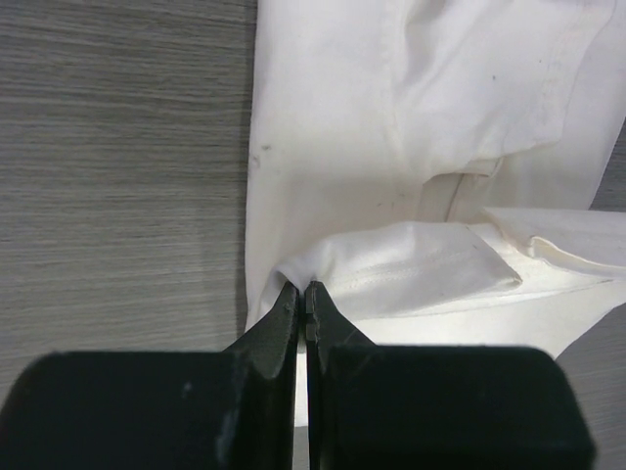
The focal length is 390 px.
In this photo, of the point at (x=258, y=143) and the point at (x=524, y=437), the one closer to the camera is the point at (x=524, y=437).
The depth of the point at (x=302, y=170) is two hundred fourteen millimetres.
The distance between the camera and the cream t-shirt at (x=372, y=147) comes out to two hundred eighteen millimetres.
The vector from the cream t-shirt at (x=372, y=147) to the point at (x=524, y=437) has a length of two hundred one millimetres.
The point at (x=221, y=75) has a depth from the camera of one hundred ninety-three millimetres.
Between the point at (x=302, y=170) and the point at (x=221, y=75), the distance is sixty-four millimetres.
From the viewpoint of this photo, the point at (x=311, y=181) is two hundred eighteen millimetres away.
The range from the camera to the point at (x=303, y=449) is seventy-eight millimetres.
